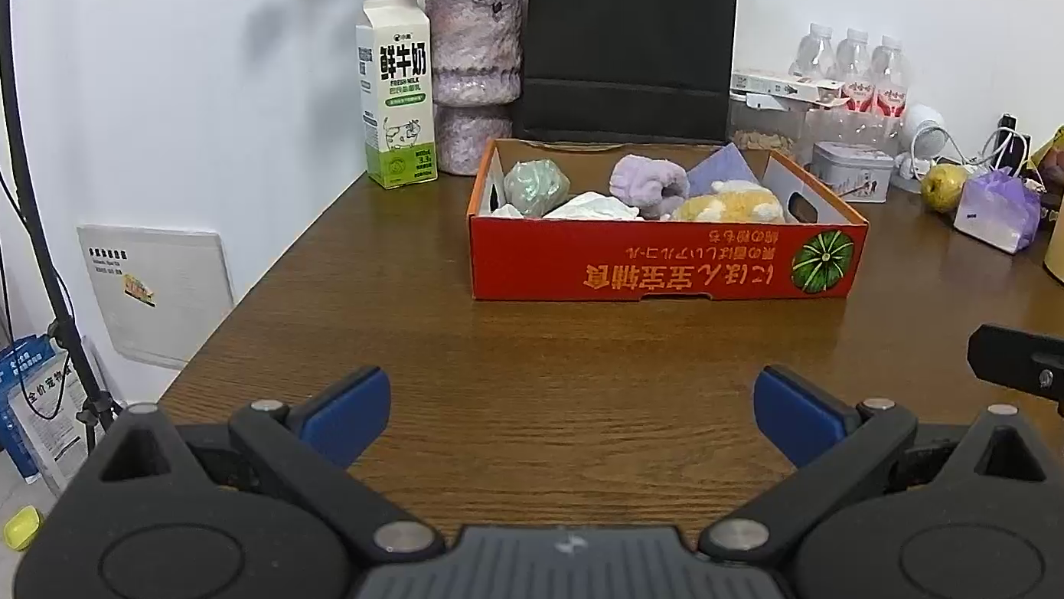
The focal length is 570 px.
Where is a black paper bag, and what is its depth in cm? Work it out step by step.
Position in the image: (630, 33)
Endpoints: (524, 28), (733, 40)
Size in the image = sqrt((733 - 524)^2 + (40 - 28)^2) = 209 px
True size: about 25.2 cm
Distance = focal length * true size / size in the image = 570 * 25.2 / 209 = 68.7 cm
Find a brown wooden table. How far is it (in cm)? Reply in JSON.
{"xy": [576, 355], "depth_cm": 38.1}
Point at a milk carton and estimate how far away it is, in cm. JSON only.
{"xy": [396, 90], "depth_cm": 63.1}
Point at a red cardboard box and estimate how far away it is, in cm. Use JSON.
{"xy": [653, 266], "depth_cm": 43.4}
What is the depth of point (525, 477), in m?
0.278
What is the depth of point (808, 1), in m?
0.728
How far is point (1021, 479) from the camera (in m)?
0.066
